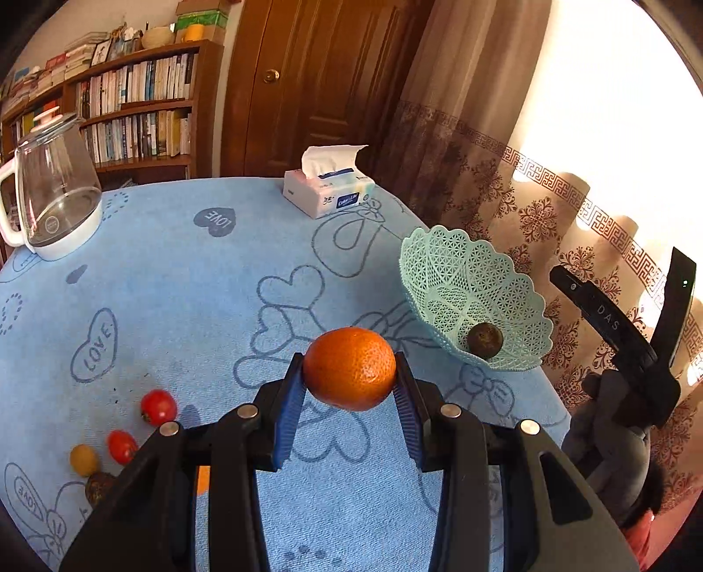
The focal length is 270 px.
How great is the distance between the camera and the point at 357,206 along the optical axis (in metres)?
0.454

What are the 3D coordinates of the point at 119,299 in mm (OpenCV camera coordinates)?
(-243, 10, 210)

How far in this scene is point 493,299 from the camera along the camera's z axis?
0.345 m

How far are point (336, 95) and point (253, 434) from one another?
135.5 cm

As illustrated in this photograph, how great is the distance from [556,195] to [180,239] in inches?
33.16

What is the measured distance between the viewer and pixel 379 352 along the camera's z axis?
0.339 feet

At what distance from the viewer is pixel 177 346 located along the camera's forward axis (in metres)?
0.203

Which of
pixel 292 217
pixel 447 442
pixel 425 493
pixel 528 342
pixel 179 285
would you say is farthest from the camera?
pixel 292 217

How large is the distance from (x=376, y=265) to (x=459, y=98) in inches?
31.32

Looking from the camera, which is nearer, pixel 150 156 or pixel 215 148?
pixel 150 156

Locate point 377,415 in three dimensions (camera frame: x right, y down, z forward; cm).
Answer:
(2.3, 10.4, 20.7)

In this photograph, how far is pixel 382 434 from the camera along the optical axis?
19.7 cm

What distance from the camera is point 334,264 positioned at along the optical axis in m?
0.329

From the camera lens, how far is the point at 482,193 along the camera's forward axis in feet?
2.860

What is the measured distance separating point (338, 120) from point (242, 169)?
53.5cm

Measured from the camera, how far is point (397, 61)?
0.926 m

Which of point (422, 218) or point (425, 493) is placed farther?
point (422, 218)

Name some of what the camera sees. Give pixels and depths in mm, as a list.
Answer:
- orange (349,368): 97 mm
